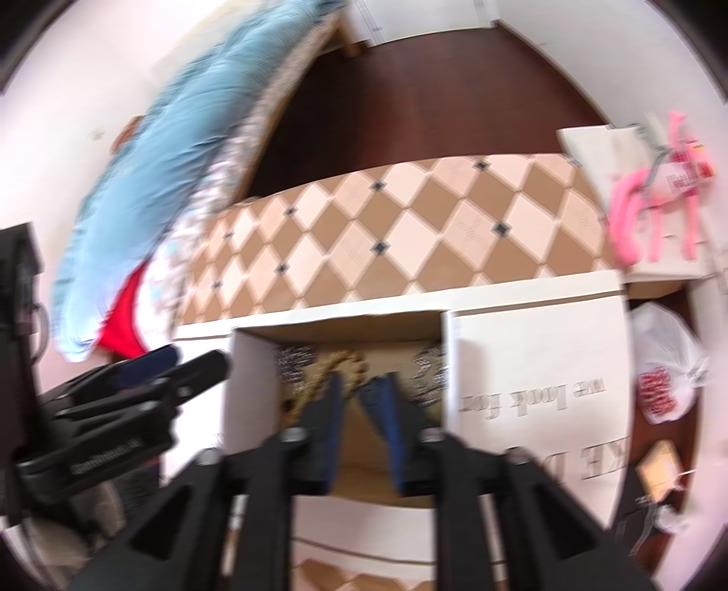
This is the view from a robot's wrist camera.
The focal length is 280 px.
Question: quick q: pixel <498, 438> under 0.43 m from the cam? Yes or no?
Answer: yes

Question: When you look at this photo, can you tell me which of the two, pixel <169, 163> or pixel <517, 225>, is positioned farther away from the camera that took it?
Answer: pixel <169, 163>

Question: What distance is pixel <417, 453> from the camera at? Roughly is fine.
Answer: about 0.07 m

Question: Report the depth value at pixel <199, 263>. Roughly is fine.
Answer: about 0.40 m

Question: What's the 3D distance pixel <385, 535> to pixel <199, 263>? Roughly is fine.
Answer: about 0.45 m

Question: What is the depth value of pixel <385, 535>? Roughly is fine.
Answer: about 0.19 m

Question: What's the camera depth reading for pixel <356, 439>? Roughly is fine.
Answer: about 0.23 m

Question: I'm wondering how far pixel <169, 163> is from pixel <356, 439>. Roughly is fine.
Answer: about 0.56 m

